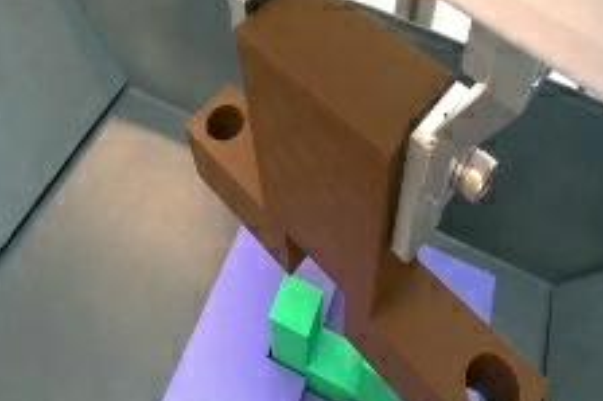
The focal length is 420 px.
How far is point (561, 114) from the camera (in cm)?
35.7
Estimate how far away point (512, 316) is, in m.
0.425
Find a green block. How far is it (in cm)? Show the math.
Location: (294, 313)
Edge pixels: (271, 316), (317, 331)
Size in the image = sqrt((317 - 271)^2 + (331 - 316)^2) = 48 px
Real size ≈ 3.4 cm
Depth = focal length * real size / size in the image = 420 * 3.4 / 48 = 29.8 cm
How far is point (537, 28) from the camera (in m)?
0.065
